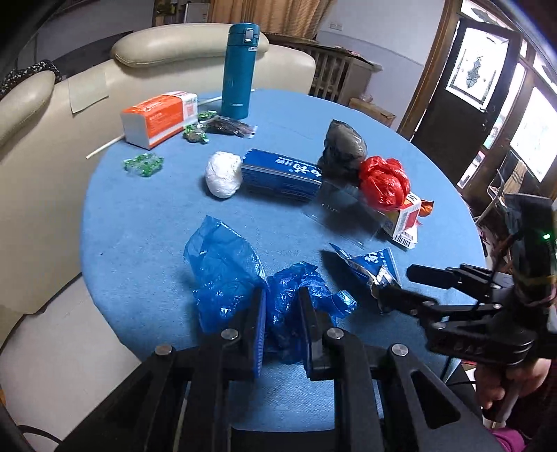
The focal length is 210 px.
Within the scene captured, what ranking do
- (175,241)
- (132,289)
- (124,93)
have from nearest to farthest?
1. (132,289)
2. (175,241)
3. (124,93)

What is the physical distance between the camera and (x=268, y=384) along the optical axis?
0.469 feet

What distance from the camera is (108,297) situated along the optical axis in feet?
0.502

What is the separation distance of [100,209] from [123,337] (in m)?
0.178

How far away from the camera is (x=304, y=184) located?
23.5 centimetres

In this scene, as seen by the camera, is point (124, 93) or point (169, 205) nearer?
point (169, 205)

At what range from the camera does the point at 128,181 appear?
25.0 cm

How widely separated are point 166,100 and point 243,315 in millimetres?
389

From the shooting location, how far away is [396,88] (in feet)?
5.602

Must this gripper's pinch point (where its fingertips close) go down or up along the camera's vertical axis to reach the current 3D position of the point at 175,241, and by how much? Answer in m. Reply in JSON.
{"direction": "up", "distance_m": 0.033}

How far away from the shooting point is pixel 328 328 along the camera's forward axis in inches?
3.22

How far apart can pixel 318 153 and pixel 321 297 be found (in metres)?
0.315

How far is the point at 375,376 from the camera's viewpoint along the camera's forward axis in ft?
0.204

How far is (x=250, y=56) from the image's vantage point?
0.309 meters

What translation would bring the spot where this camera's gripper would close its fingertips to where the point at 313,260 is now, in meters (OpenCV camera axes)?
(0.038, -0.012, 0.093)

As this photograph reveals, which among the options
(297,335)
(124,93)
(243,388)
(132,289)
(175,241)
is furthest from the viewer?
(124,93)

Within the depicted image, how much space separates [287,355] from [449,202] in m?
0.517

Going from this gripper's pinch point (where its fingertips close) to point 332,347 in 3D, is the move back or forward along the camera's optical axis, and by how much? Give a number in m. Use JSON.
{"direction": "back", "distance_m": 0.060}

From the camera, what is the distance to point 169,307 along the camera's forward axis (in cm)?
16.6

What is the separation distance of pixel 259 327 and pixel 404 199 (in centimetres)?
19.4

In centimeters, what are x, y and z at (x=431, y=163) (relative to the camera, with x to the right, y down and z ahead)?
(48.8, -24.1, 52.0)

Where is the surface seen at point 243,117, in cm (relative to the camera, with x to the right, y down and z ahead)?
(-7.8, -27.3, 42.1)

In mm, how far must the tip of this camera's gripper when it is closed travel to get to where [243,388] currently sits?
88

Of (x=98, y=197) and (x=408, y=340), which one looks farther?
(x=98, y=197)

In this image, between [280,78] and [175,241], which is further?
[280,78]

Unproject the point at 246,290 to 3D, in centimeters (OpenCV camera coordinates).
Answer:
(-1.9, 3.0, 12.2)

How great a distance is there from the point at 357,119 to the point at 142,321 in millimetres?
742
